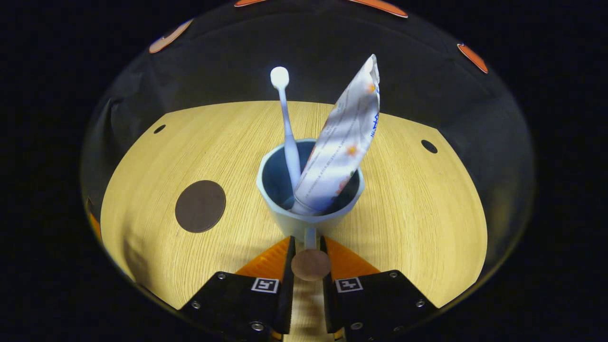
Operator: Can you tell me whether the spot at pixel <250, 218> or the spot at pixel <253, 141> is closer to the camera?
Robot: I'd say the spot at pixel <250, 218>.
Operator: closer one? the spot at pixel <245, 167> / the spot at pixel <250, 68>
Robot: That would be the spot at pixel <245, 167>.
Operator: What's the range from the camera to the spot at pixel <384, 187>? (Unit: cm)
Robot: Approximately 20.1 cm.
